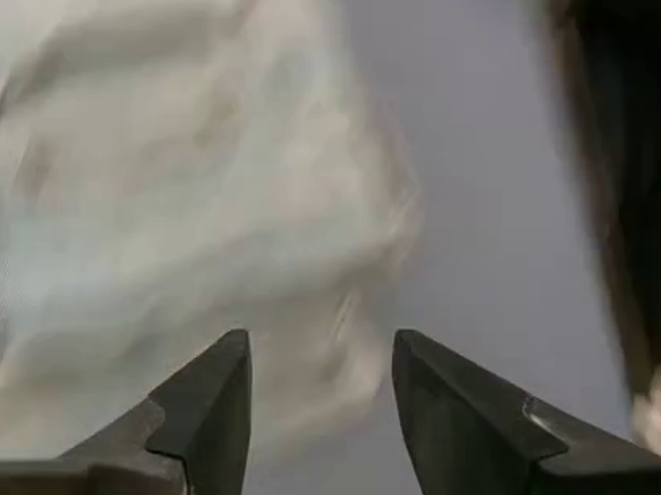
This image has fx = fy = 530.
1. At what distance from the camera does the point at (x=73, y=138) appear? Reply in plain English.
It's roughly 21.4 centimeters from the lens.
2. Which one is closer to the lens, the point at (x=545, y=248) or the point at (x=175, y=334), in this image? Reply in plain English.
Pretty sure it's the point at (x=175, y=334).
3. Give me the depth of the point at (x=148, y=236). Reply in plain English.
22.0 centimeters.
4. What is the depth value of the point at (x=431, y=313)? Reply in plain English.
26.7 centimeters, roughly.
